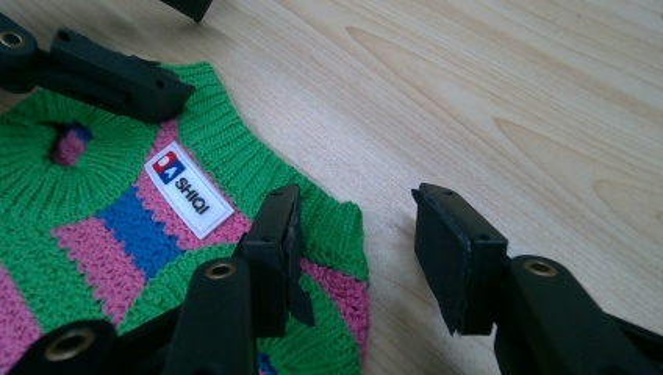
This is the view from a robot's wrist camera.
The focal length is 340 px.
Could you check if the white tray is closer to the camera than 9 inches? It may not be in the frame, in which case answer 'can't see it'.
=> can't see it
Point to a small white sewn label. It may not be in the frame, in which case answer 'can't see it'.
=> column 188, row 188
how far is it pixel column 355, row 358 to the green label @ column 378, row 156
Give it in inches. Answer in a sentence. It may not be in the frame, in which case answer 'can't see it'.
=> can't see it
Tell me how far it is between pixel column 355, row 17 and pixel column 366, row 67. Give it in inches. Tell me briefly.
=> Just about 1.2 inches.
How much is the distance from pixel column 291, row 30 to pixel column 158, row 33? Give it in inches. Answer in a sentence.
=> It comes to 2.5 inches.
